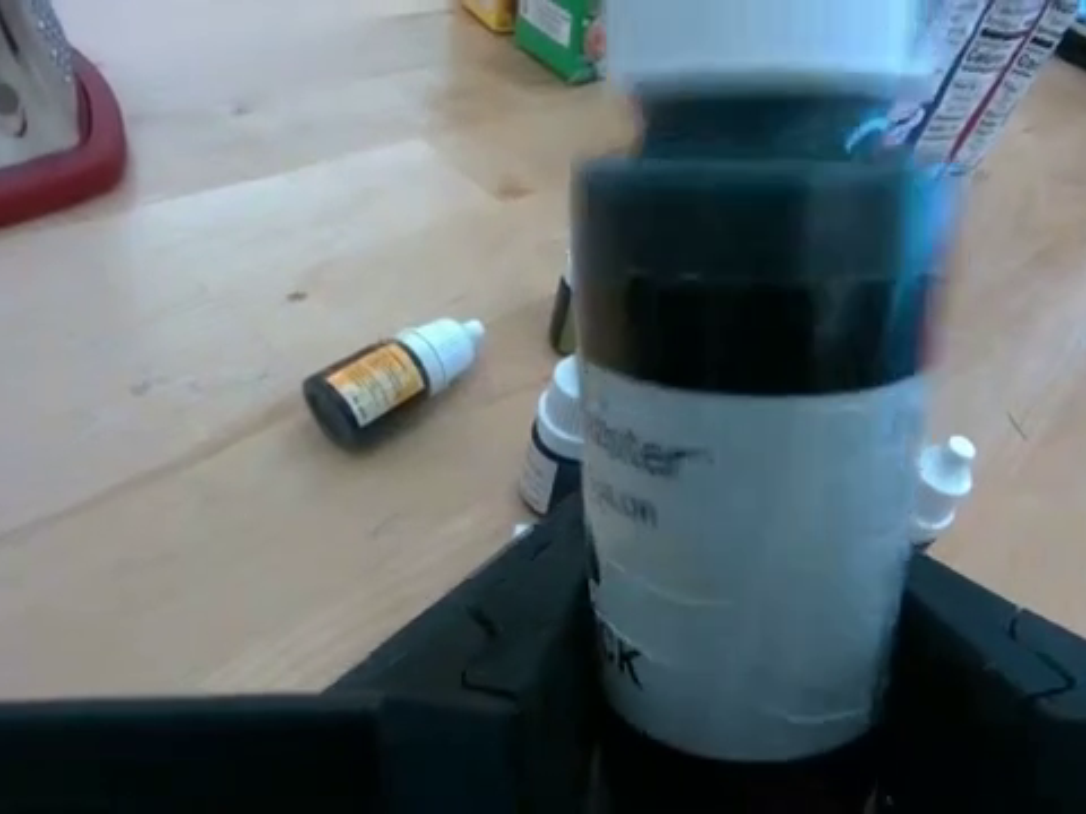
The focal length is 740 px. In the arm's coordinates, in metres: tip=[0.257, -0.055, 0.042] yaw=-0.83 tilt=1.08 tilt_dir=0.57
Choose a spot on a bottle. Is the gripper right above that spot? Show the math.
Bottle: at (745, 408)
Where the gripper would land: (616, 682)
Offset right in the picture ≈ -0.018 m (measured in the arm's xy plane; from this camera angle, the point appears right of the landing spot)
Offset up in the picture ≈ -0.020 m (measured in the arm's xy plane; from this camera angle, the point appears above the landing spot)
Picture right, in the arm's axes = (cos(yaw), sin(yaw)) = (cos(-0.83), sin(-0.83)) = (0.675, -0.738)
Picture up, in the arm's axes = (-sin(yaw), cos(yaw)) = (0.738, 0.675)
Move = offset right × picture right + offset up × picture up = -0.018 × (0.675, -0.738) + (-0.020) × (0.738, 0.675) = (-0.027, 0.000) m
Goal = tip + move = (0.257, -0.055) + (-0.027, 0.000) = (0.230, -0.055) m
Distance to move = √((-0.027)² + 0.000²) = 0.027 m
Lined up (within 0.02 m)? 0.027 ≥ 0.02, so no
